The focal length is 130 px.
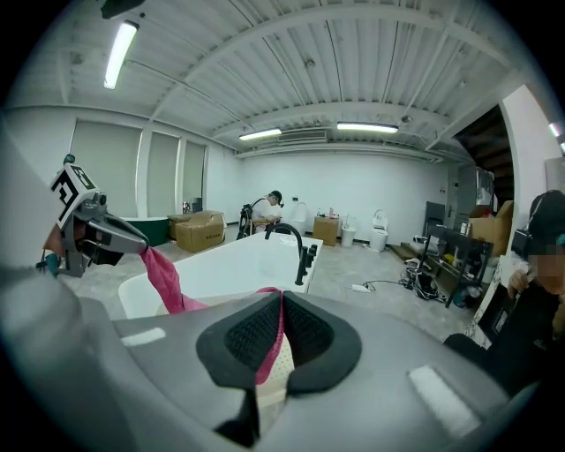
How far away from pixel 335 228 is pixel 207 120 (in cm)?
425.9

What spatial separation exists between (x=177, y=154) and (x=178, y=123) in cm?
82.4

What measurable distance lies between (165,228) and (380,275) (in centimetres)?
423.0

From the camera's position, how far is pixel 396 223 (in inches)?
121.56

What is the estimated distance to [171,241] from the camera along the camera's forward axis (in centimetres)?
249.8

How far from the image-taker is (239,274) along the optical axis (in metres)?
0.748

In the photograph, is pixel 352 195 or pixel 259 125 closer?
pixel 259 125

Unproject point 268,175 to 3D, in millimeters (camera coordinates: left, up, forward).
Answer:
(421, 1770, 4483)

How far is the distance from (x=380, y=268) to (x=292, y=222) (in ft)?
8.165

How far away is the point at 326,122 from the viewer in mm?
2618

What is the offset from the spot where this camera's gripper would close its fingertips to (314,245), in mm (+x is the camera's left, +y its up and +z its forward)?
(-259, -96, 865)

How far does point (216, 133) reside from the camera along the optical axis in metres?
3.151

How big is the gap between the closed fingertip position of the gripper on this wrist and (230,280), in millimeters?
678

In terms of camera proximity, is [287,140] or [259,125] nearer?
[259,125]

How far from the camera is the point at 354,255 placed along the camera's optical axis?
2.622m

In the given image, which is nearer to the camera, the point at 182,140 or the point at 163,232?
the point at 163,232

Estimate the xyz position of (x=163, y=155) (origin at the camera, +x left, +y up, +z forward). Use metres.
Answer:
(2.951, 1.768, 2.487)

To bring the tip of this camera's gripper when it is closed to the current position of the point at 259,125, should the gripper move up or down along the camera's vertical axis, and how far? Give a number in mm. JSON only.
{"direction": "up", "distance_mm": 2664}

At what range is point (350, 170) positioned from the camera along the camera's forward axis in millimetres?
3414

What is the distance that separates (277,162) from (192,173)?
2.713 meters

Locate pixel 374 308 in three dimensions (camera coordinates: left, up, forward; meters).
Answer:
(-1.020, -0.900, 1.137)

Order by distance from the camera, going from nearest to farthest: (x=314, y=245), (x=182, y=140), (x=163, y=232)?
(x=314, y=245)
(x=163, y=232)
(x=182, y=140)

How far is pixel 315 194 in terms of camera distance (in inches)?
155.47

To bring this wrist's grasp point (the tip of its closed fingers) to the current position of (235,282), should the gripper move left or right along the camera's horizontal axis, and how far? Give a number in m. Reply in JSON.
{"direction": "left", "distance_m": 0.236}

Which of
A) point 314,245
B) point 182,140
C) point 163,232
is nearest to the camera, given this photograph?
point 314,245

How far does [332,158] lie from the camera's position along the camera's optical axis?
3570 millimetres

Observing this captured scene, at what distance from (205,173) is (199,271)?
398.0 centimetres
